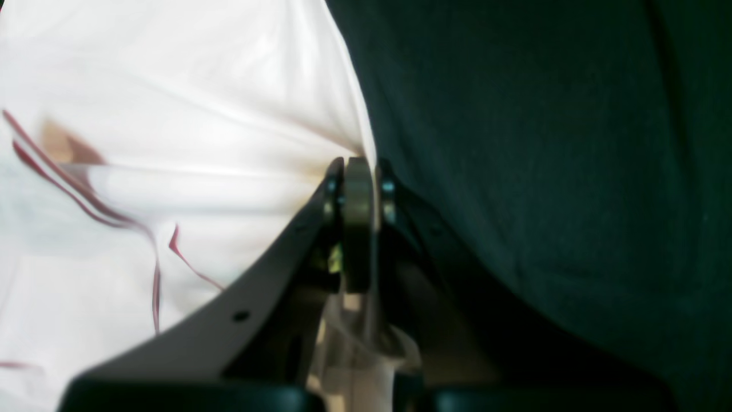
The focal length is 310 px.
measured depth of point 194,264 ... 14.5 centimeters
depth of point 611,55 ... 15.2 centimeters
real distance point 397,76 to point 430,105 ... 2.2 centimeters
depth of point 430,105 ... 15.8 centimeters
distance from camera to point 611,321 ... 15.6 centimeters
point 397,76 distance from lens ... 15.8 centimeters
